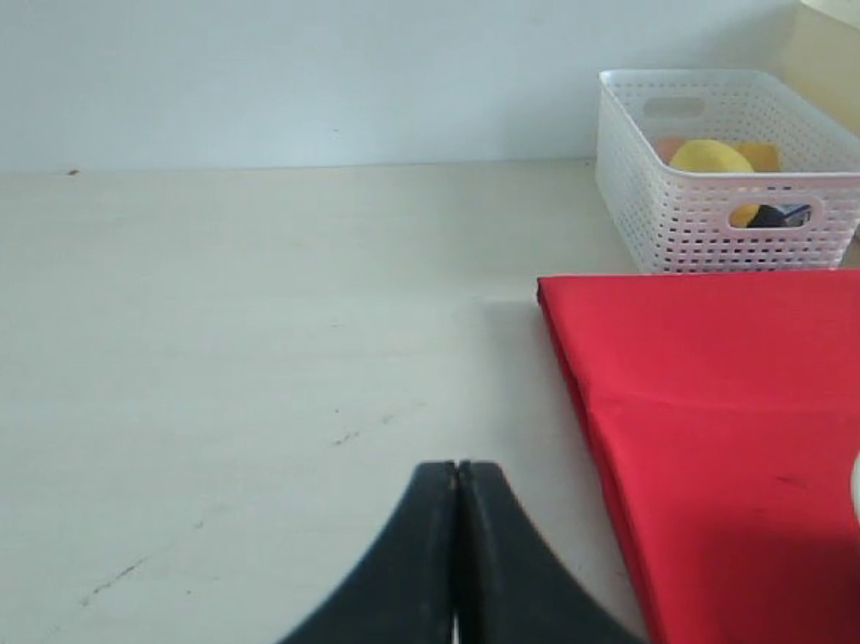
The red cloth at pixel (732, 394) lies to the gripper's right.
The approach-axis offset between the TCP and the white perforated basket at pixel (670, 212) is 360 mm.
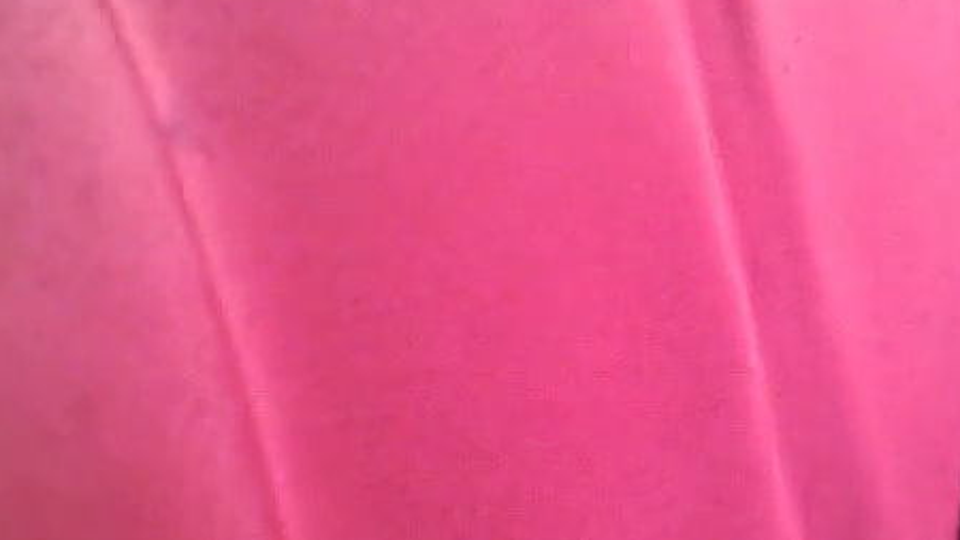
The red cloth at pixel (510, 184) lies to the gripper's left.
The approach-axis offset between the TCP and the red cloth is 66 mm.
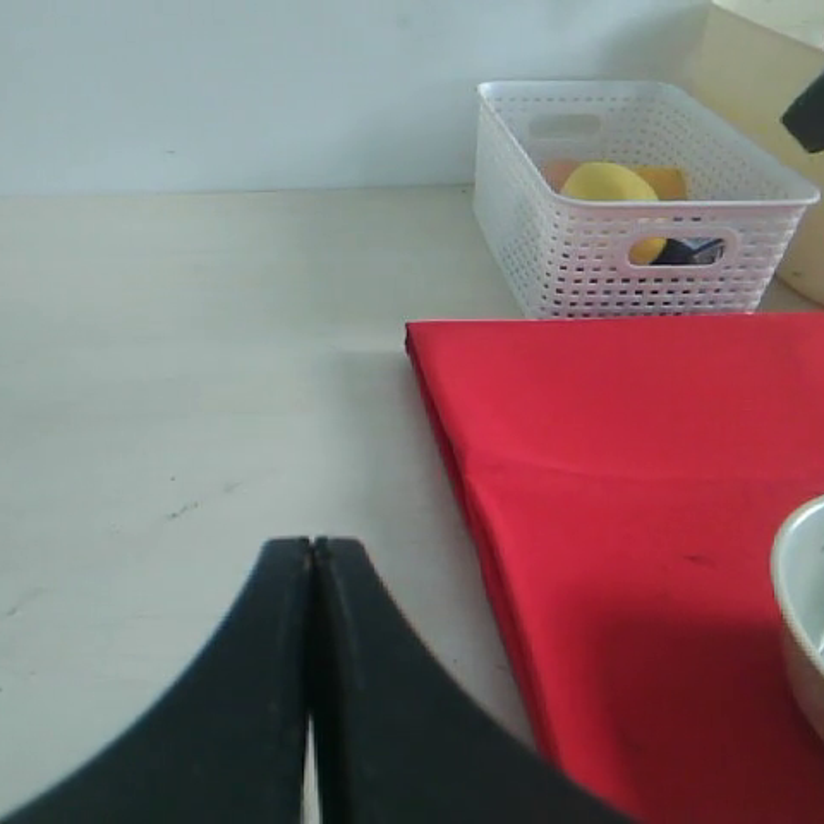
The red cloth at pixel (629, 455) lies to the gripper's right.
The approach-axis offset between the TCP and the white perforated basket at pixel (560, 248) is 359 mm.
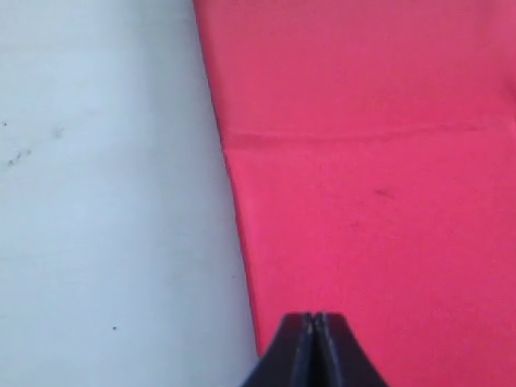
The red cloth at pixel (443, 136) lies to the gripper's right.
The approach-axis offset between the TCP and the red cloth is 235 mm.
